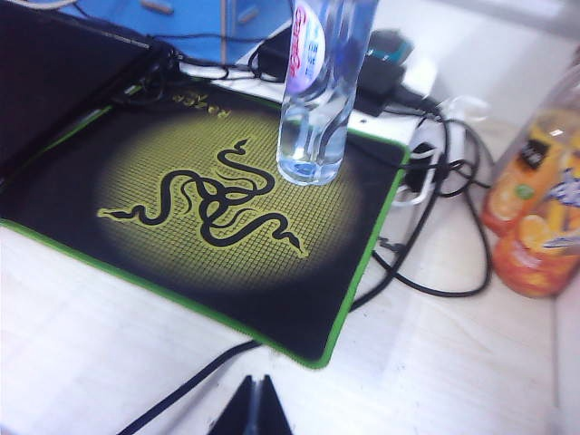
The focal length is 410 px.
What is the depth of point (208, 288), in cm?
27.8
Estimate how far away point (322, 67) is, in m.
0.28
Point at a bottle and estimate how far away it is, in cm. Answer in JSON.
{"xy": [331, 29], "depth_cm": 26.1}
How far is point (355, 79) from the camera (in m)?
0.30
